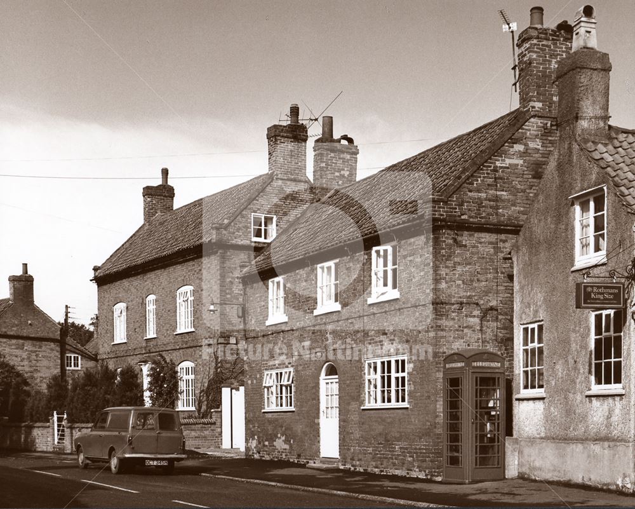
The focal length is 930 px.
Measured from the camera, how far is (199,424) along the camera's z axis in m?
31.5

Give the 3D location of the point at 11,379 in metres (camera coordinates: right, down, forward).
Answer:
(-15.13, 6.16, 46.19)

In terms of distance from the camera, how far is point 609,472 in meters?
17.1

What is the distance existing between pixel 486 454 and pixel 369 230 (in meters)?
6.57

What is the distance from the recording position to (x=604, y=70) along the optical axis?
20016 mm

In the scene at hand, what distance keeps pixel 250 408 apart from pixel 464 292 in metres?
10.7

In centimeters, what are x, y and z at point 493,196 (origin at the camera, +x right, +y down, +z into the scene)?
(421, -140, 2230)

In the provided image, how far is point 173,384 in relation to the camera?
35938 millimetres

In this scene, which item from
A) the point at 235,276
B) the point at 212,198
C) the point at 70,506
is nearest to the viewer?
the point at 70,506

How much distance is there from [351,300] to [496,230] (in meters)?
4.47

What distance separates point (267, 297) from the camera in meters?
29.4

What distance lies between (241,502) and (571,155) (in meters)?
9.92

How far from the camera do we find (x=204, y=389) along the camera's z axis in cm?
3403

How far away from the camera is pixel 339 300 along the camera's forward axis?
992 inches

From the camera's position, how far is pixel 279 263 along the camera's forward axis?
28.1 meters

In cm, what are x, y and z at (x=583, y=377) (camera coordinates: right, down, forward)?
(523, 242, 1838)

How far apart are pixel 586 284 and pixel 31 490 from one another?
1126cm

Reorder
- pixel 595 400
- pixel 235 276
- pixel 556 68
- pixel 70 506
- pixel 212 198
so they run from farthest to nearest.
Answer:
pixel 212 198, pixel 235 276, pixel 556 68, pixel 595 400, pixel 70 506

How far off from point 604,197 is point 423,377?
599 cm

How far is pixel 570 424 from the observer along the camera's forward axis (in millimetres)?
18594

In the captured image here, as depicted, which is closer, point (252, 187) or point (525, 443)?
point (525, 443)

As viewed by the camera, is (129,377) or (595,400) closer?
(595,400)

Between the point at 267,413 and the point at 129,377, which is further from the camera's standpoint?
the point at 129,377
